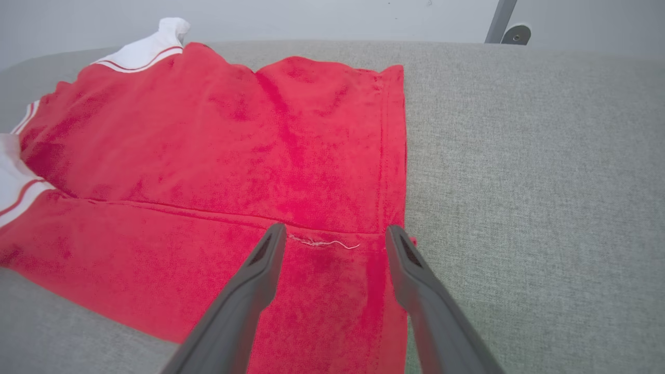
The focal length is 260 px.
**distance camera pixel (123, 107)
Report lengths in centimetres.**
The depth is 24.9 cm.

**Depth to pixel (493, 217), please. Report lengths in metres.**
0.157 m from the camera.

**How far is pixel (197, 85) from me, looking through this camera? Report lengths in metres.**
I'd estimate 0.237 m.

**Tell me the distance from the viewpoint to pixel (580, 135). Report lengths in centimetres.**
18.0 cm or so.

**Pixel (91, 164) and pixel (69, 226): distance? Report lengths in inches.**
Estimated: 2.6 in.

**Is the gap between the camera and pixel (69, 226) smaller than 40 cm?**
Yes

